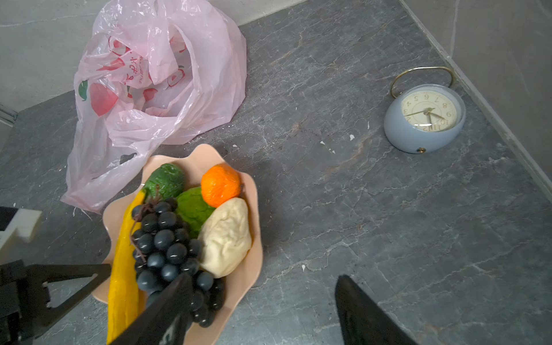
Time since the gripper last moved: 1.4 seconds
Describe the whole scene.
A wavy-edged peach plate holding fruit and other food-like items sits on a dark grey veined surface, next to a crumpled pink translucent plastic bag. A small blue-grey clock with a gold-coloured handle stands apart from them at the upper right. Dark gripper parts show along the bottom and left edges.
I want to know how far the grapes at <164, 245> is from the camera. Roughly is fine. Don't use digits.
Twenty-two centimetres
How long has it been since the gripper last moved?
It has been 1.4 seconds since the gripper last moved.
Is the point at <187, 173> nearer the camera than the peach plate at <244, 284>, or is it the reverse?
The peach plate at <244, 284>
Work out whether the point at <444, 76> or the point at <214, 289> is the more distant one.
The point at <444, 76>
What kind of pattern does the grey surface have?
It is dark grey with thin, pale, irregular veins like marble or stone.
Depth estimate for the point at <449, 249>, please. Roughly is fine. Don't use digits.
Twenty-four centimetres
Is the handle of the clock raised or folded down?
Raised
